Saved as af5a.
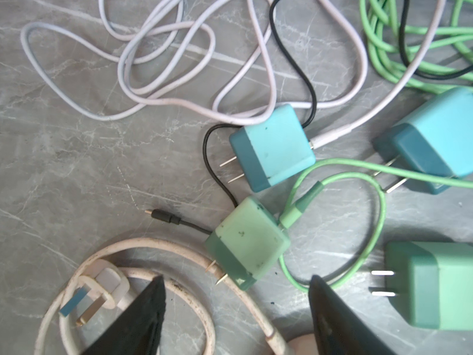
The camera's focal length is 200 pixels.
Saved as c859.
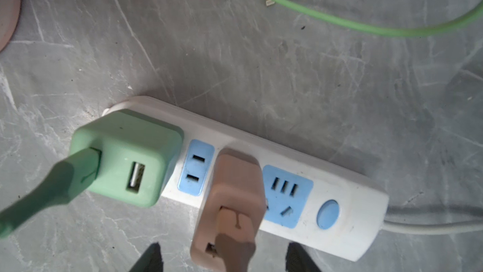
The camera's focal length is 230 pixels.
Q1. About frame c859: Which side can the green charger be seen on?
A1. Left.

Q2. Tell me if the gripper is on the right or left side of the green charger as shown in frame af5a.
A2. Left.

